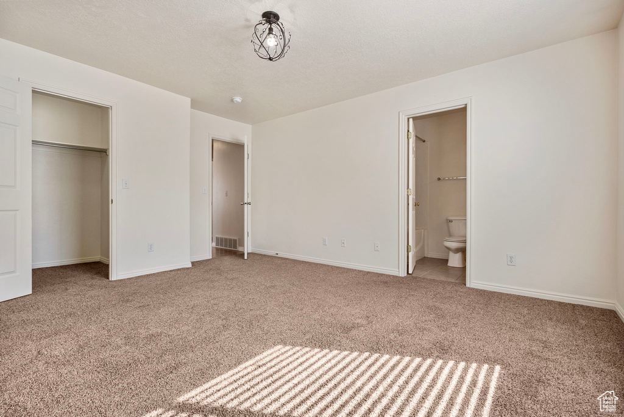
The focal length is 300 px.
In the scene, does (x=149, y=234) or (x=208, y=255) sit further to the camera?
(x=208, y=255)

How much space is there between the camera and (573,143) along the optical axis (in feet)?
8.79

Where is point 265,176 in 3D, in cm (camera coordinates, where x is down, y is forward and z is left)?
(-55, 527, 80)

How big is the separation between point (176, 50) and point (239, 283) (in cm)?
244

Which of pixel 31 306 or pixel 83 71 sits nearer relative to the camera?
pixel 31 306

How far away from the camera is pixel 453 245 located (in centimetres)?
422

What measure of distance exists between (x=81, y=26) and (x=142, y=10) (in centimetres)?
66

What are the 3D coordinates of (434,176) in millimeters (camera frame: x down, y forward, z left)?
(-553, 5273, -2134)

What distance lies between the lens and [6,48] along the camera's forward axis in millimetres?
2742

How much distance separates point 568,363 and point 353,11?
2675 millimetres

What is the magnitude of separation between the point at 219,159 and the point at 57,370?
5041 millimetres

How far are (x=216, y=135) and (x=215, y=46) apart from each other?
230 cm

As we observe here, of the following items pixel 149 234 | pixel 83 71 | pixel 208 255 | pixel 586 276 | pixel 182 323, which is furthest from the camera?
pixel 208 255

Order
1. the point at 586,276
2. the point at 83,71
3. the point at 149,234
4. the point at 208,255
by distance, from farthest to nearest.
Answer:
the point at 208,255 → the point at 149,234 → the point at 83,71 → the point at 586,276

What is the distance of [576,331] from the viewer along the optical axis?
2098 millimetres

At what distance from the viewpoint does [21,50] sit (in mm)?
2822

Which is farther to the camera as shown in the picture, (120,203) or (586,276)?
(120,203)

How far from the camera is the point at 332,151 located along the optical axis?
4.37 m

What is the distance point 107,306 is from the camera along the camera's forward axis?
2.56 metres

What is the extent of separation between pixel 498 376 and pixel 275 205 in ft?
13.2

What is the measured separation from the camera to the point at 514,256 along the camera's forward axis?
9.76 feet

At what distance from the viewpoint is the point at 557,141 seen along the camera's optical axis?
2746 millimetres

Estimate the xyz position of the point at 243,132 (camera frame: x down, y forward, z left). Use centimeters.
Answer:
(-135, 538, 122)
